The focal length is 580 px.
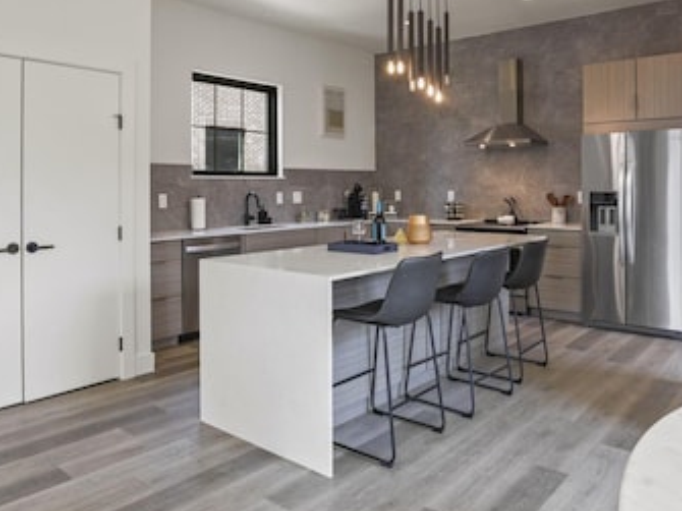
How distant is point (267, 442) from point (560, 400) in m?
1.80

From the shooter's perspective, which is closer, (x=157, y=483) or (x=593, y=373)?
(x=157, y=483)

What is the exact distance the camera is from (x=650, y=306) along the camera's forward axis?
4942 millimetres

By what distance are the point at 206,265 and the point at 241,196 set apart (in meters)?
2.96

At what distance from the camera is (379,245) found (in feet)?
11.4

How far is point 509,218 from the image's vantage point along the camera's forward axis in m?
6.09

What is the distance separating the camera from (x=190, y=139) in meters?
5.41

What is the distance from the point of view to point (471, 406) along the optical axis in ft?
11.0

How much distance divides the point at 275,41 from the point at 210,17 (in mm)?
847

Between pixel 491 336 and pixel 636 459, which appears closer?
pixel 636 459

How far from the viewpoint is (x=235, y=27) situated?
5.67m

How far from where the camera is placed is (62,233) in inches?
142

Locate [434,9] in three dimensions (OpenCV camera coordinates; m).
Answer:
(0.89, -2.34, 5.29)

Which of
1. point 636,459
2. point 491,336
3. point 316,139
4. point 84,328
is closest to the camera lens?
point 636,459

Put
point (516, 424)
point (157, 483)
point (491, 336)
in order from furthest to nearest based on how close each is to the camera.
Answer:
point (491, 336), point (516, 424), point (157, 483)

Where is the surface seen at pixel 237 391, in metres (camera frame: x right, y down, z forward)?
(-0.53, 0.68, 3.04)

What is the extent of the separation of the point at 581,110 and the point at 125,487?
5220mm

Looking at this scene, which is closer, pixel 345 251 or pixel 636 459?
pixel 636 459

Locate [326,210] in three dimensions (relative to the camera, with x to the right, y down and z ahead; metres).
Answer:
(-0.17, -0.56, 6.87)

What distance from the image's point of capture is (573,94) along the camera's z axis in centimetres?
580

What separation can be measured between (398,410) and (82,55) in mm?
2915

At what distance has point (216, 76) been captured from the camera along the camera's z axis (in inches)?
222

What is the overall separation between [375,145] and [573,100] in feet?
8.36
